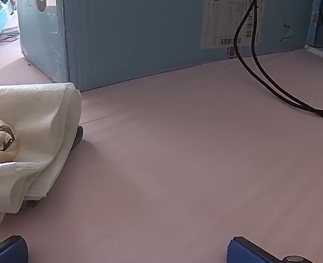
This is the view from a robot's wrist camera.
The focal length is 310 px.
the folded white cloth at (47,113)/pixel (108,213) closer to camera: Pixel (108,213)
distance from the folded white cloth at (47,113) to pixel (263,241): 156 mm
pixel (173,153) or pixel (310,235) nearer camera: Pixel (310,235)
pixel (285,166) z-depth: 220 mm
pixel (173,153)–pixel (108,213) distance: 73 mm
